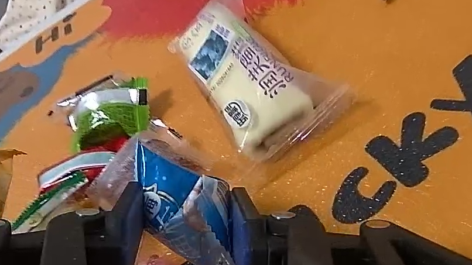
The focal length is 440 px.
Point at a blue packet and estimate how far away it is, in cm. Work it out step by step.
Pixel: (184, 203)
Edges: (167, 246), (202, 175)
Apparent size = √((202 - 167)² + (246 - 175)²) = 79 px
Real size ≈ 2.4 cm
Distance = focal length × real size / apparent size = 440 × 2.4 / 79 = 13.4 cm
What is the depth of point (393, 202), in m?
0.163
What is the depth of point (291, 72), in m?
0.204
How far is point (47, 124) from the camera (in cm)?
33.6
